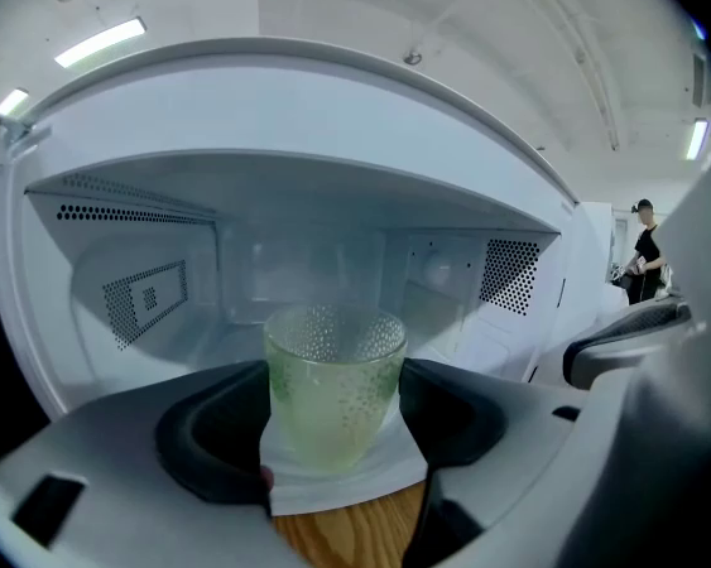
As for the cup at (334, 376) and the point at (504, 352), the farther away is the point at (504, 352).
The distance from the cup at (334, 376) to the point at (337, 383) is 0.003 meters.
Measured from the camera, the point at (486, 335) is 0.161 meters away.
